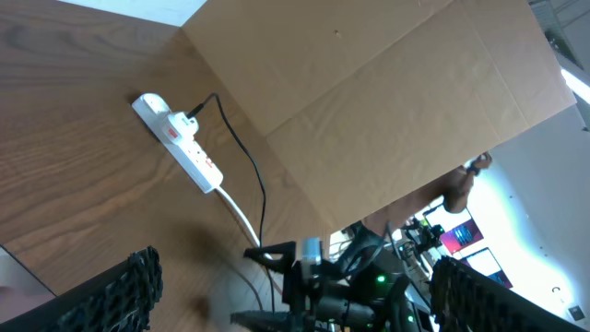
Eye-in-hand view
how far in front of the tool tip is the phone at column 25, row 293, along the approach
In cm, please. approximately 10.9 centimeters
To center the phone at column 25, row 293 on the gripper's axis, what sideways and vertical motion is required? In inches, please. 9.2 inches left, 5.4 inches down
